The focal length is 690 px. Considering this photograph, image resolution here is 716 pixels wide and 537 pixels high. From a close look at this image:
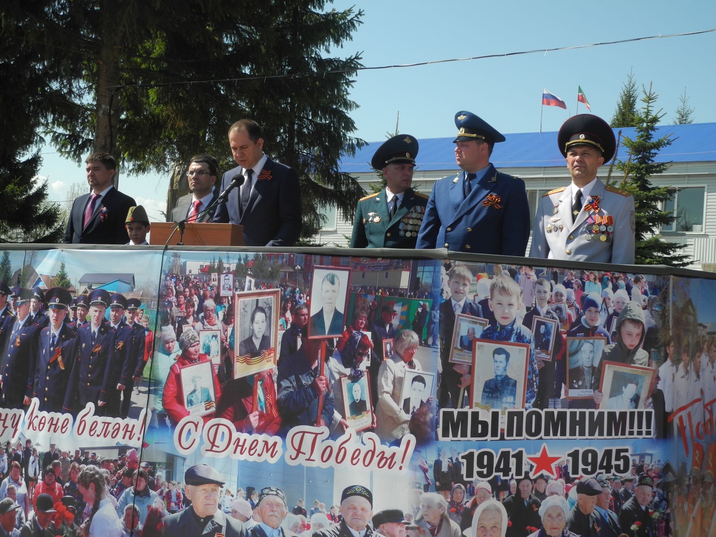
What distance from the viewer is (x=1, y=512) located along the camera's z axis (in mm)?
3588

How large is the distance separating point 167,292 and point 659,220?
1565cm

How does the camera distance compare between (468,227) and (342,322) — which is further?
(468,227)

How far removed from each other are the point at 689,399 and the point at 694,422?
13 centimetres

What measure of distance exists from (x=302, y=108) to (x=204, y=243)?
9.39 meters

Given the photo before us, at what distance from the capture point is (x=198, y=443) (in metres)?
3.07

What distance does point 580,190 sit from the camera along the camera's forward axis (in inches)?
155

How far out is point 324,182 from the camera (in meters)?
14.5

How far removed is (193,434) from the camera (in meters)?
3.09

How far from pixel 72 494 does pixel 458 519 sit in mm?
1882

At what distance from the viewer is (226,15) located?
35.3 feet

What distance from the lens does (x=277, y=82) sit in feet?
39.6

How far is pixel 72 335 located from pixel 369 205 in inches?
96.4

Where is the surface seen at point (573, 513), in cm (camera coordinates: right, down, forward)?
(88, 100, 283)

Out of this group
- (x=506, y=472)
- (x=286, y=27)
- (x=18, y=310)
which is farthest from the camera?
(x=286, y=27)

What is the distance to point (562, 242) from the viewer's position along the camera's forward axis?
3941mm

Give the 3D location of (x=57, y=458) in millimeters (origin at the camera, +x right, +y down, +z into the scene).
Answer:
(-1483, 941, 3432)

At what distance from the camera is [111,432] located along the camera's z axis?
10.8 ft

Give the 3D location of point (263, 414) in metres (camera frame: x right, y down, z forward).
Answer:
(-0.41, 0.63, 2.98)

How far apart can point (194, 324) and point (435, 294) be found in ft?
3.75

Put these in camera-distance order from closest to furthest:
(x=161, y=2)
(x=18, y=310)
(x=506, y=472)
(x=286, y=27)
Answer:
(x=506, y=472)
(x=18, y=310)
(x=161, y=2)
(x=286, y=27)

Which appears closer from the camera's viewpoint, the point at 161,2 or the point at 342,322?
the point at 342,322

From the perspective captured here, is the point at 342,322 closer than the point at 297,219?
Yes
